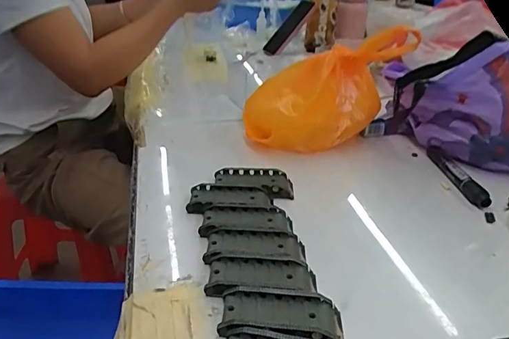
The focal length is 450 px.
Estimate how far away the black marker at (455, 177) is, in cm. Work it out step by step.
Edges: (428, 147), (488, 207)
True size across the line of sight ~ 10.8 cm
Apparent size = sqrt((488 - 428)**2 + (207 - 147)**2) = 85 px
Distance from the camera = focal length * true size / apparent size = 450 * 10.8 / 85 = 57.2 cm
